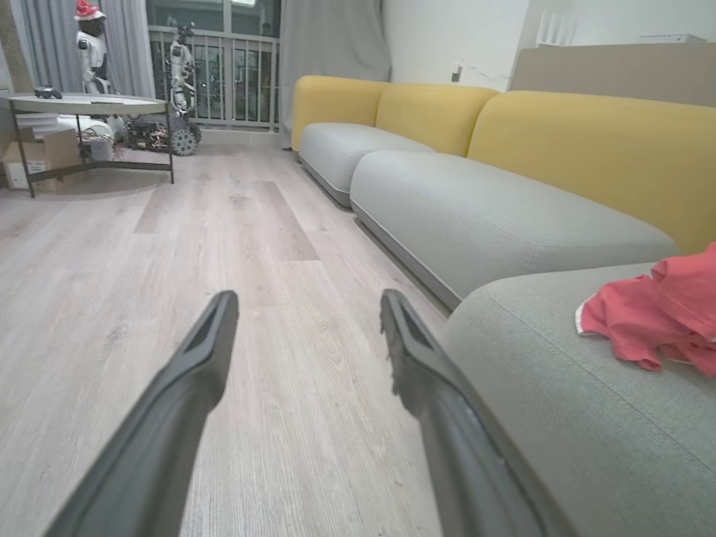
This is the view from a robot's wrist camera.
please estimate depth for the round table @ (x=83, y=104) Around 1.551 metres.
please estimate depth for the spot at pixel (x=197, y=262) Around 1.262 metres.
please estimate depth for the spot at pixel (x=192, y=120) Around 3.006 metres.
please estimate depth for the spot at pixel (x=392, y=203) Around 1.418 metres.
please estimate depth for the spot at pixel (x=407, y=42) Around 2.999 metres.
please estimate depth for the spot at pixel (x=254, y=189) Around 2.133 metres.
